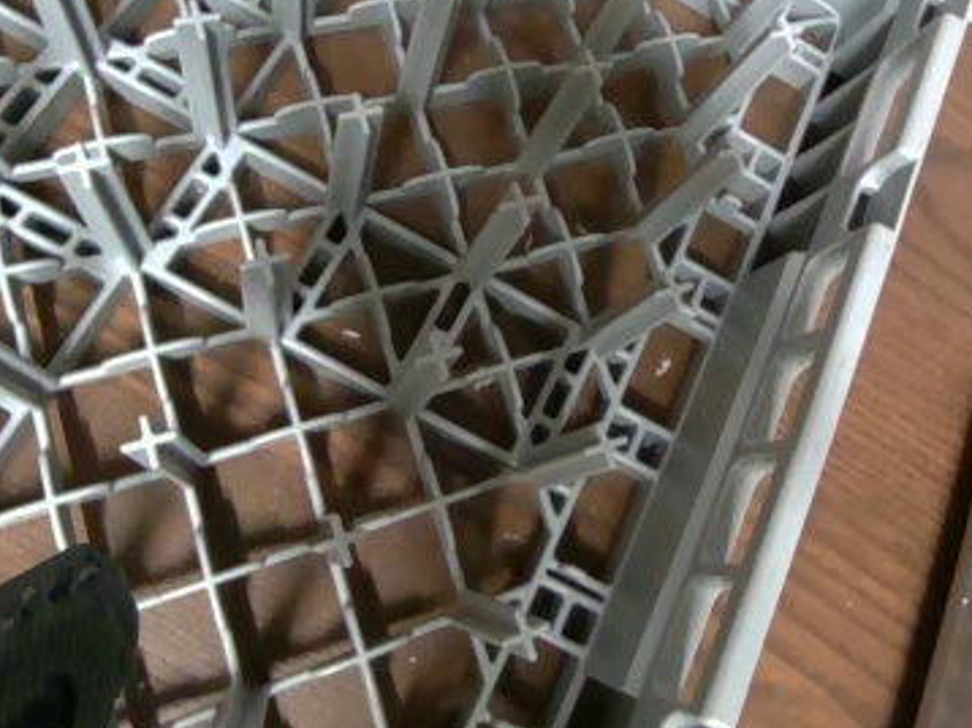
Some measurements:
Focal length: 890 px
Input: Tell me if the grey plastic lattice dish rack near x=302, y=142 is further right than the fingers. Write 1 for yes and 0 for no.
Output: 0
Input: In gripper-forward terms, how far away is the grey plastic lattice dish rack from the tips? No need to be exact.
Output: Close to 25 cm.
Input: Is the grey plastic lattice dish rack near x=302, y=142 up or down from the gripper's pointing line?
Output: Shift down.
